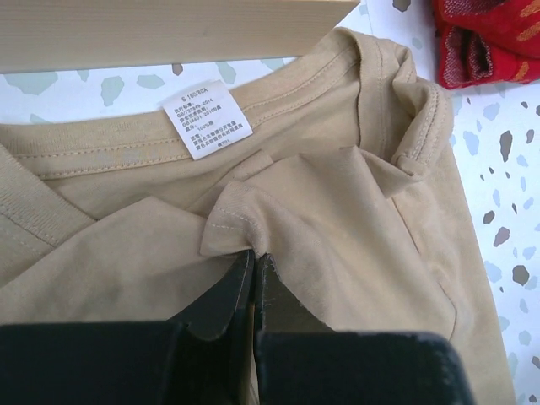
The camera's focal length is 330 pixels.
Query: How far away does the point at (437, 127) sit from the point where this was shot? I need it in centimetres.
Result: 16.0
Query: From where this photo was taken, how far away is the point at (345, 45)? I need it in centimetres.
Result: 18.6
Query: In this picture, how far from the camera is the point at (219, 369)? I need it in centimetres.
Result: 4.9
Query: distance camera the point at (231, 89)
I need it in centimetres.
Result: 16.6
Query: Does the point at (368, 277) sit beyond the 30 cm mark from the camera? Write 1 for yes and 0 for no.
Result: 0
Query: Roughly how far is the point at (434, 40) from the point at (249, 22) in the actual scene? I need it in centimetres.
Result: 15.4
